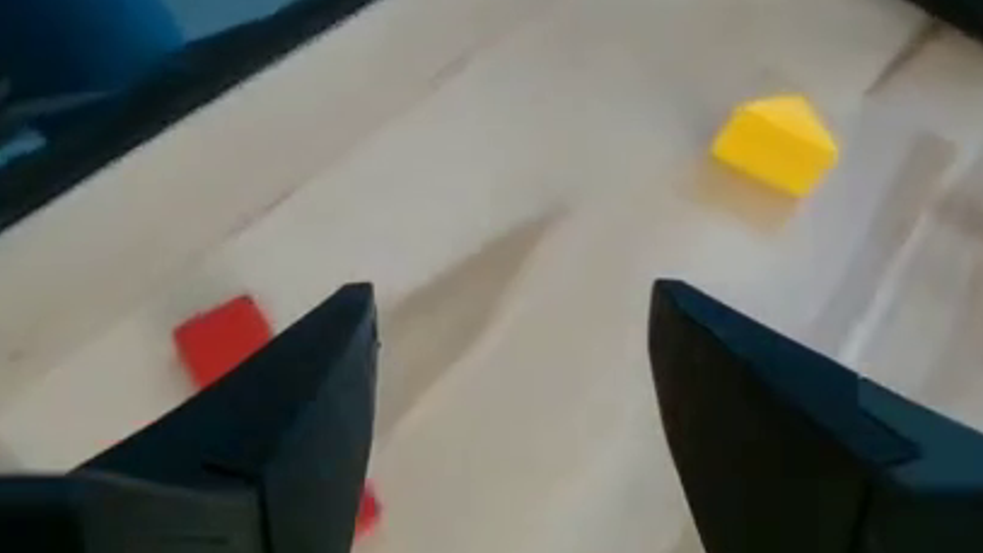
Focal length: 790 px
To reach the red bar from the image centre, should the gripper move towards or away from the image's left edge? towards
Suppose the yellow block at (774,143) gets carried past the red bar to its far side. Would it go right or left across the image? left
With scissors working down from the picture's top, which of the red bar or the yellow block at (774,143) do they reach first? the yellow block
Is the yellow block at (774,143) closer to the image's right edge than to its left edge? yes
